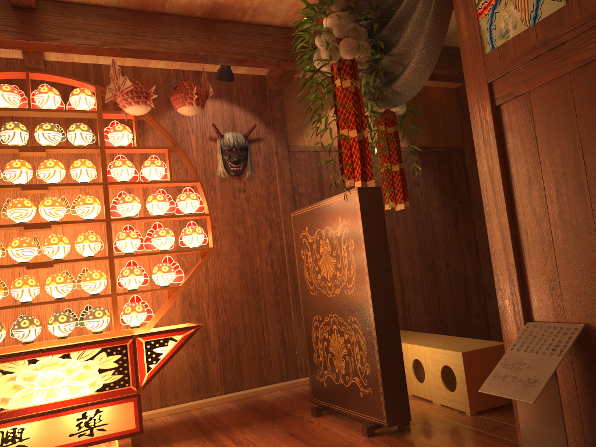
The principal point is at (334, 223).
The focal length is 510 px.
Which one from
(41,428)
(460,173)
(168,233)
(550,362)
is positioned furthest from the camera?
(460,173)

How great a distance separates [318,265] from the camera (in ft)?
9.92

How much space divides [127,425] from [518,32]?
2725 mm

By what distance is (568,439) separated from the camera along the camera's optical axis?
1842mm

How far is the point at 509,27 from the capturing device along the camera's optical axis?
193 centimetres

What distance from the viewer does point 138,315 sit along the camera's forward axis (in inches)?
119

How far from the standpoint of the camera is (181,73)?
3995 mm

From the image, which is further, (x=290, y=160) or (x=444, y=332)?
(x=444, y=332)

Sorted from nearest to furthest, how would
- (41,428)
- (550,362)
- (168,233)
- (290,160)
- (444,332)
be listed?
(550,362) → (41,428) → (168,233) → (290,160) → (444,332)

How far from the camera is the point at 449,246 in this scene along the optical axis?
4.91 meters

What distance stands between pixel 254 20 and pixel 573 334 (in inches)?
107

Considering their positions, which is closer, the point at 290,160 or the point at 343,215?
the point at 343,215

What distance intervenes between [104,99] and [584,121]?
3.25m

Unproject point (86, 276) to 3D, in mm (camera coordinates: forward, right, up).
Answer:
(2953, -1421, -306)

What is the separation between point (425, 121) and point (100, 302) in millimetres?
3258

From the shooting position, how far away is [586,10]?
5.39ft

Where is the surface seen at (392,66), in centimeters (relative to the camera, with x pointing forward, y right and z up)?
(277, 32, 85)

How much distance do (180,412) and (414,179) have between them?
2811 millimetres

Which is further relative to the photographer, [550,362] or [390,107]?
[390,107]

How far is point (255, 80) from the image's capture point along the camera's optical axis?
426 centimetres

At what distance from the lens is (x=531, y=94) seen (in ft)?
6.21

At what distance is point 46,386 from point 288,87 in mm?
2863

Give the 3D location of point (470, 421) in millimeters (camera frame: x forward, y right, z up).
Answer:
(2628, 697, -1009)
